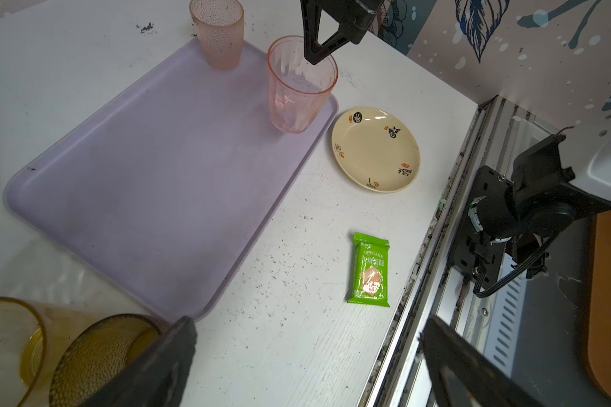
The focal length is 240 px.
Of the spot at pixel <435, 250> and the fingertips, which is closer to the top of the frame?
the spot at pixel <435, 250>

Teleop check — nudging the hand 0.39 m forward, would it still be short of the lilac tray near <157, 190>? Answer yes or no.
no

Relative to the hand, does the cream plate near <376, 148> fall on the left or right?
right

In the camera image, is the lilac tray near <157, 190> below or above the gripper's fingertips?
above

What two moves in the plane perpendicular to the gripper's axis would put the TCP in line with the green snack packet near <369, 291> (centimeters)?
right: 7.8 / down: 14.6

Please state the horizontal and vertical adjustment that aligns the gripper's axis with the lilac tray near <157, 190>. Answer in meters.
left: 0.190 / down: 0.045

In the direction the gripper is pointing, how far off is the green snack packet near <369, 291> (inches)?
5.8

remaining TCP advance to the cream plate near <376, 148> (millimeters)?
323

